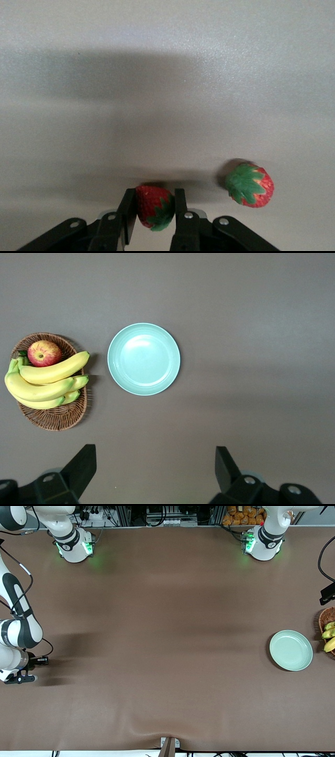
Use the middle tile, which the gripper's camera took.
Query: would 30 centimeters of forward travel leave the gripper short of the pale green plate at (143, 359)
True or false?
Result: true
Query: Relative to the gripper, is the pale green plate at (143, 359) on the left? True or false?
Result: true
